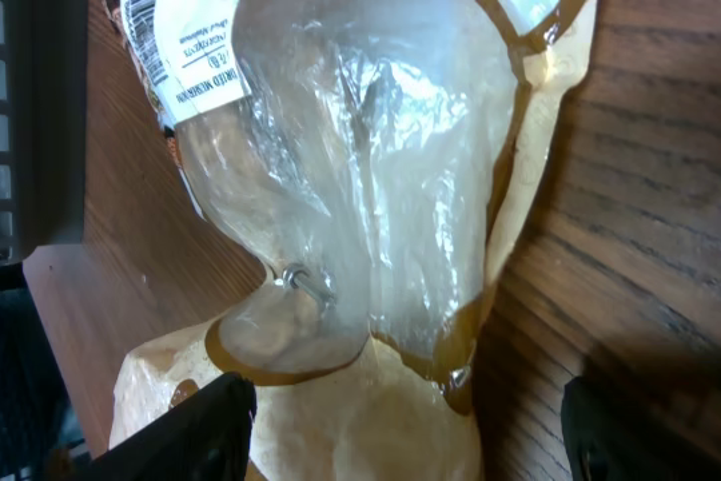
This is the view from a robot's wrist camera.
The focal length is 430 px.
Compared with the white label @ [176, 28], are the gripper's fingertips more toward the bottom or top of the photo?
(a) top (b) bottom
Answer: (b)
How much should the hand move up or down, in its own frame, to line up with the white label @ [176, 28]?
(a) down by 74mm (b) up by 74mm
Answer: (b)
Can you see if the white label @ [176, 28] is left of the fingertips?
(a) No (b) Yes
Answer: (b)
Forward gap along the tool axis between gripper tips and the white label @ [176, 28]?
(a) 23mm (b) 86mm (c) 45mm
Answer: (c)
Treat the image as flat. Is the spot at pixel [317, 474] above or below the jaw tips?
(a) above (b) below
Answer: (b)
